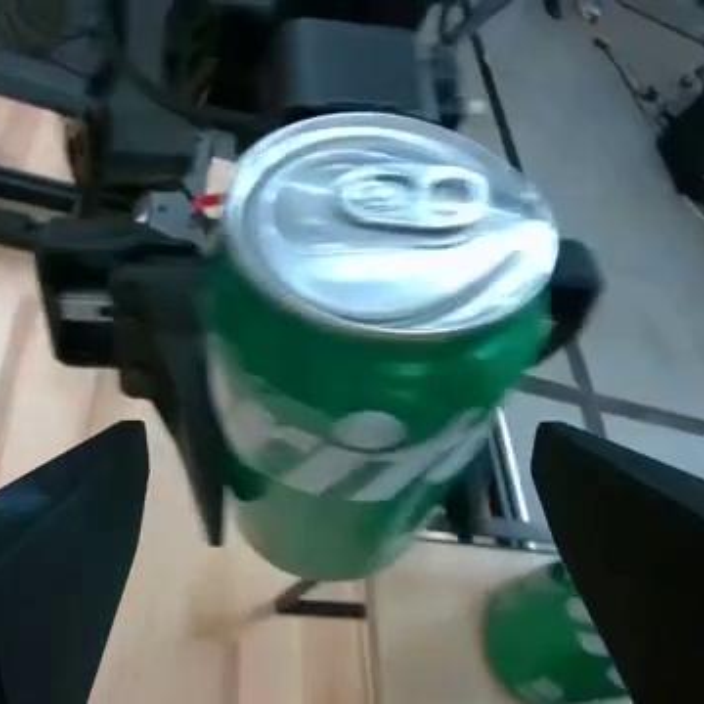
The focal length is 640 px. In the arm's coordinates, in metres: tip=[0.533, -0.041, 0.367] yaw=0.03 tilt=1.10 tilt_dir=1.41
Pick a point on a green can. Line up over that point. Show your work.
Green can: at (386, 247)
Where the gripper would land: (359, 454)
Offset right in the image ≈ -0.006 m (as if seen from straight overhead; perspective puts the point's pixel right of the landing spot)
Offset up in the image ≈ 0.020 m
Image right, in the arm's axes = (cos(yaw), sin(yaw)) = (cos(0.03), sin(0.03)) = (1.000, 0.030)
Image up, in the arm's axes = (-sin(yaw), cos(yaw)) = (-0.030, 1.000)
Move = offset right × image right + offset up × image up = -0.006 × (1.000, 0.030) + 0.020 × (-0.030, 1.000) = (-0.007, 0.020) m
Goal = tip + move = (0.533, -0.041) + (-0.007, 0.020) = (0.526, -0.021) m
Distance to move = √((-0.007)² + 0.020²) = 0.021 m
Lined up already (within 0.02 m)? 0.021 ≥ 0.02, so no
